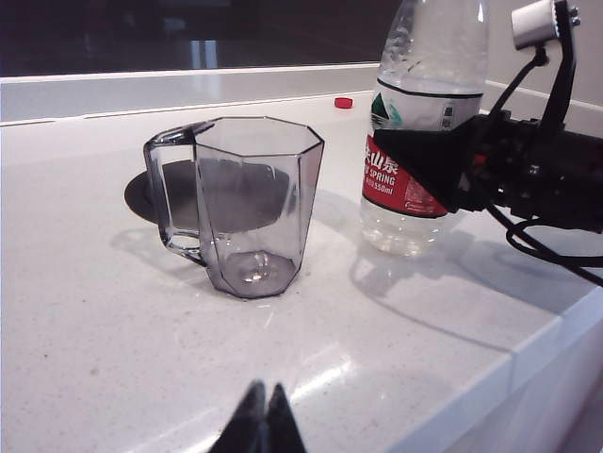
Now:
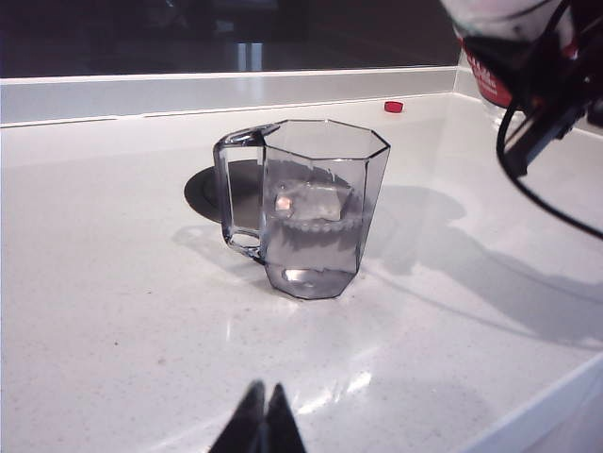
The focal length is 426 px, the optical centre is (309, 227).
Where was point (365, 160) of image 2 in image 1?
[297, 156]
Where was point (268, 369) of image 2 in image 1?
[208, 372]
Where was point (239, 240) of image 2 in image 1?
[179, 241]
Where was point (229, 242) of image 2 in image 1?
[168, 244]
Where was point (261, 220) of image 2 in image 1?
[200, 220]
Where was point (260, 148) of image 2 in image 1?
[191, 147]
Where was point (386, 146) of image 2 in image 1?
[320, 142]
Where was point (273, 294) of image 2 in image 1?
[215, 296]
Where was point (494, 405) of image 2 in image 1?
[431, 391]
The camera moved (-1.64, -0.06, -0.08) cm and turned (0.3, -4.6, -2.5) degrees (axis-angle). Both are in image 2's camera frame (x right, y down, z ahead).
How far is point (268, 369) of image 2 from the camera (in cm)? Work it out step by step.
In image 1: (208, 372)
Lens distortion: small
Without the rotation = (208, 372) rotated by (-0.3, 4.6, 2.5) degrees = (237, 368)
Shift in x = 237 - 268 = -31 px
Pixels from centre = 237 - 309 = -72 px
Depth = (focal length * move right - pixels from centre * move ahead) / shift = (426 * (-1.64) - (-72) * (-0.08)) / (-31) = (-698.64 - 5.76) / (-31) = -704.4 / (-31) = 22.7 cm
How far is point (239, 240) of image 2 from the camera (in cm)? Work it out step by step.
In image 1: (179, 241)
Lens distortion: small
Without the rotation = (179, 241) rotated by (-0.3, 4.6, 2.5) degrees = (215, 238)
Shift in x = 215 - 239 = -24 px
Pixels from centre = 215 - 309 = -94 px
Depth = (focal length * move right - pixels from centre * move ahead) / shift = (426 * (-1.64) - (-94) * (-0.08)) / (-24) = (-698.64 - 7.52) / (-24) = -706.16 / (-24) = 29.4 cm
